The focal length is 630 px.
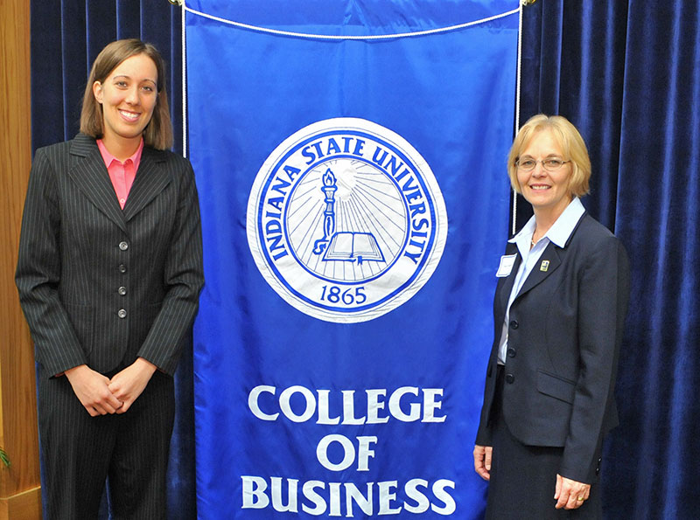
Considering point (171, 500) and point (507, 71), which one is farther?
point (171, 500)

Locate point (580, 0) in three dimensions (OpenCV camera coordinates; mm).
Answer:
(839, -946, 2291)

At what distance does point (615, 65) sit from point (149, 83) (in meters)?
1.63

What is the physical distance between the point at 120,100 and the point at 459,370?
1.37 metres

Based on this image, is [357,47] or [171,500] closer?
[357,47]

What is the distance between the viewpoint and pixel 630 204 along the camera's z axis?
7.47 feet

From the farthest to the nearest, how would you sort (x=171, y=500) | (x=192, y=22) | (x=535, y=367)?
(x=171, y=500) → (x=192, y=22) → (x=535, y=367)

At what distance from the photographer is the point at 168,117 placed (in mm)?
1807

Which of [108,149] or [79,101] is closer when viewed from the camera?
[108,149]

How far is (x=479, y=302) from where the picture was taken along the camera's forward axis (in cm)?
216

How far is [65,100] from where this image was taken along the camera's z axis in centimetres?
242

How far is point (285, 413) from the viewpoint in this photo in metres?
2.18

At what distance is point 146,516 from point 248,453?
20.4 inches

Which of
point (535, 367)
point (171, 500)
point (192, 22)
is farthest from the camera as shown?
point (171, 500)

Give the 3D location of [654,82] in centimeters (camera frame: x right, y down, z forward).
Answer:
(109, -63, 225)

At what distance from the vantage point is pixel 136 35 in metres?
2.44

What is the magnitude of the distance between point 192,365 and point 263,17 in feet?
4.33

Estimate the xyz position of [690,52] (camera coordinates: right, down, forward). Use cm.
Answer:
(120, -74, 222)

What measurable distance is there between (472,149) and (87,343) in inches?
53.0

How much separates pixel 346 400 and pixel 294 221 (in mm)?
643

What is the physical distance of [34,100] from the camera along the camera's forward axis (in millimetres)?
2420

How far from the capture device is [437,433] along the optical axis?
2.19 m

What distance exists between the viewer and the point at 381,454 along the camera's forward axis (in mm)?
2186
